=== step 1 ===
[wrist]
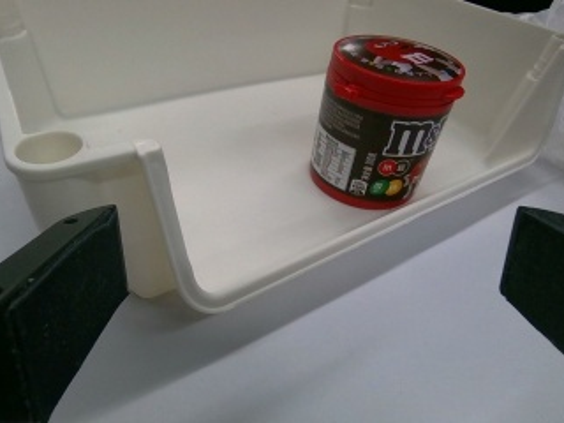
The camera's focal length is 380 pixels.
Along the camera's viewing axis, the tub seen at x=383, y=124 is 182 mm out.
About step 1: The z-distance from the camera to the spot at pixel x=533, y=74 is 241 mm.
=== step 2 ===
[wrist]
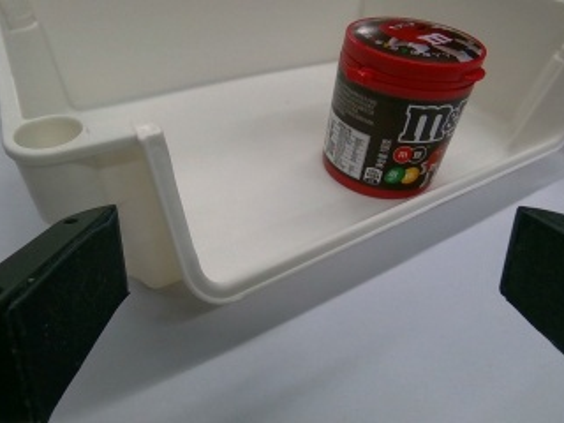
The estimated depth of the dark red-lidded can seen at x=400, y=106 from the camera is 174 mm.
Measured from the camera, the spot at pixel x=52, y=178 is 96 mm away.
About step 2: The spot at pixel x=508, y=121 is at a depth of 265 mm.
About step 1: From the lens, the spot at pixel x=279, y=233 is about 198 mm away.
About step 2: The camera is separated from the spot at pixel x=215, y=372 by 140 mm.
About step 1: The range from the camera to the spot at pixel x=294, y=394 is 142 mm.
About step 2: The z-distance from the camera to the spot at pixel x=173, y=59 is 269 mm.
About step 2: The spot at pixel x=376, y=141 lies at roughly 189 mm from the camera.
